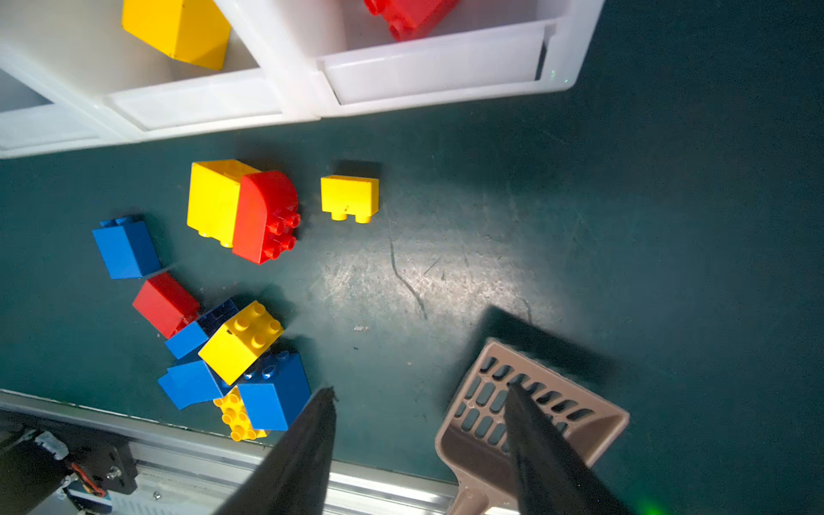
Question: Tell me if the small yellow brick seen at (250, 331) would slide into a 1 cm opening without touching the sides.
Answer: No.

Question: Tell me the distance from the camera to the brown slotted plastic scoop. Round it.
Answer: 21 cm.

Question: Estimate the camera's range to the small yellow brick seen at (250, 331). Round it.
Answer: About 20 cm from the camera.

